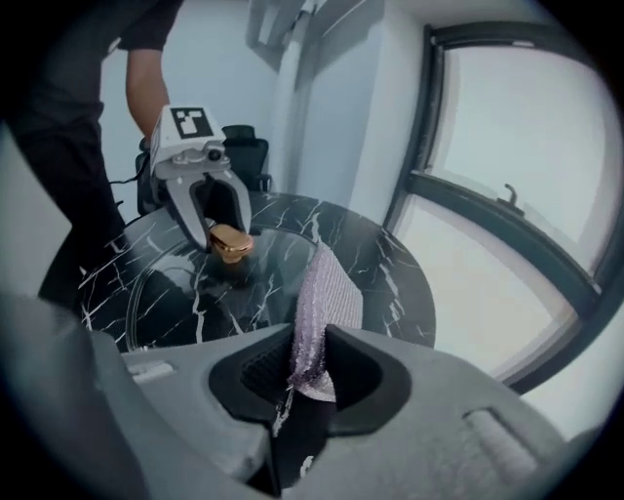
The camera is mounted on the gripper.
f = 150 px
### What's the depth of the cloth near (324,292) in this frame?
Approximately 11.6 cm

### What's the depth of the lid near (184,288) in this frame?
Approximately 15.5 cm

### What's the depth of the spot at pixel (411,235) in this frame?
Approximately 67.1 cm

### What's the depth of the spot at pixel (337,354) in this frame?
Approximately 7.9 cm

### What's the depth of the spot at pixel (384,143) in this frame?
Approximately 47.0 cm

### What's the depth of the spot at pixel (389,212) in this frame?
Approximately 67.4 cm

